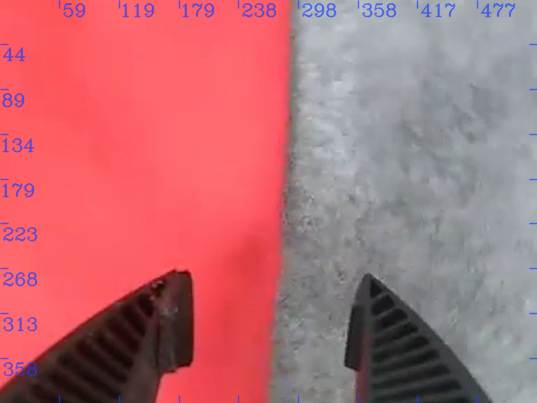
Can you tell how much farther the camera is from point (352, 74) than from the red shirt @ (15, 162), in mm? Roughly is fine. 29
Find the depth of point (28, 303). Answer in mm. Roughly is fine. 174
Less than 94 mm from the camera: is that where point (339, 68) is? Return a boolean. false
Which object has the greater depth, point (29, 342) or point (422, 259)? point (422, 259)
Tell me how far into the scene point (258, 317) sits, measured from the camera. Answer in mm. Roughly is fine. 197
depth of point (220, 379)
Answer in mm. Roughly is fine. 197
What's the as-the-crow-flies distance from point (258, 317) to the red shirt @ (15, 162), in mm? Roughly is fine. 85
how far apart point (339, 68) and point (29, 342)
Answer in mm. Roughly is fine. 121
